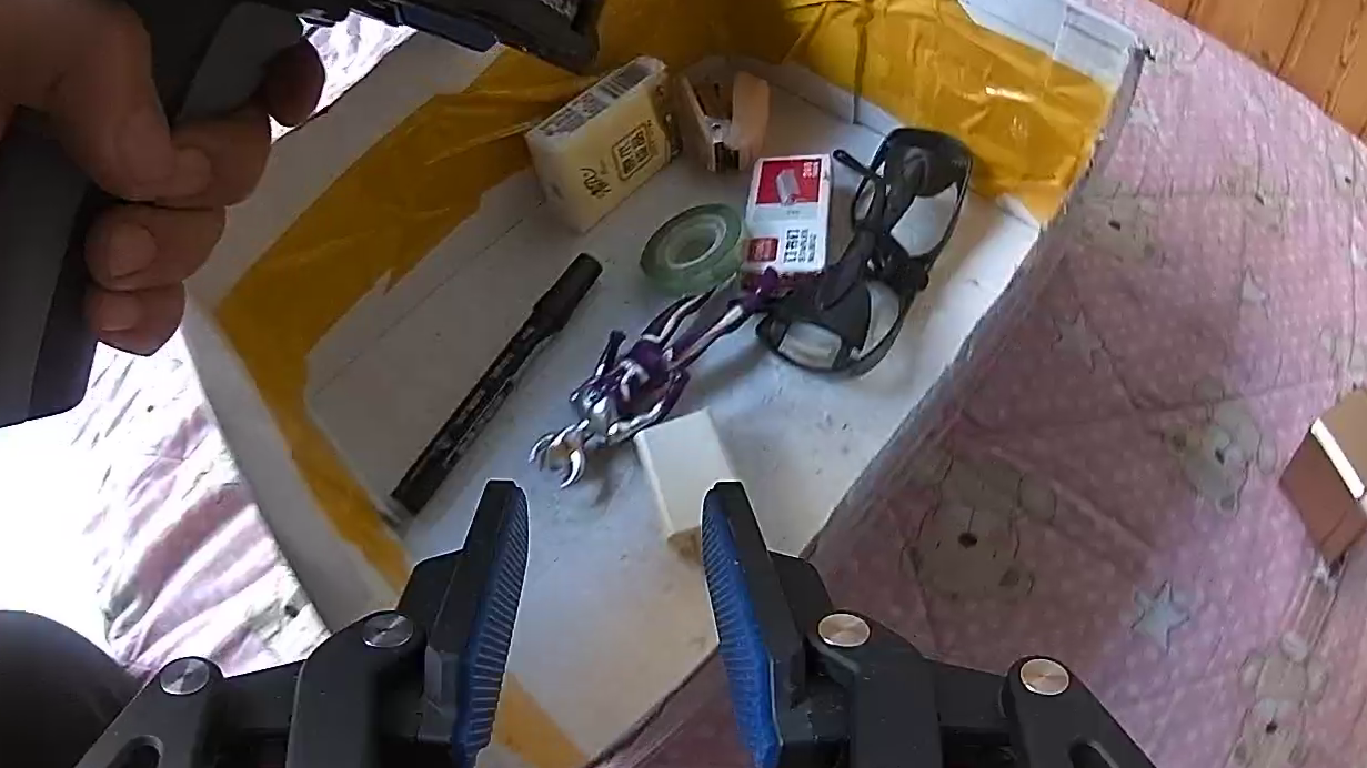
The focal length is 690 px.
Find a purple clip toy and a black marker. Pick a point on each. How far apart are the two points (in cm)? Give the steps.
Purple clip toy: pixel (646, 377), depth ≈ 25.8 cm
Black marker: pixel (496, 383), depth ≈ 27.5 cm
Offset in the image plane ≈ 6.0 cm
Depth offset = 27.5 - 25.8 = 1.7 cm
Total distance = √(offset in the image plane² + depth offset²) = √(6.0² + 1.7²) = 6.2 cm
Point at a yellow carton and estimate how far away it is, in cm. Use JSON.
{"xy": [602, 144], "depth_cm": 29.8}
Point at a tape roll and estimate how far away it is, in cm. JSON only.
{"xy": [693, 246], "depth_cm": 29.1}
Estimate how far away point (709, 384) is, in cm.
26.9
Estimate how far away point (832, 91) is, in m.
0.329
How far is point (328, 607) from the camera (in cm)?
12.5
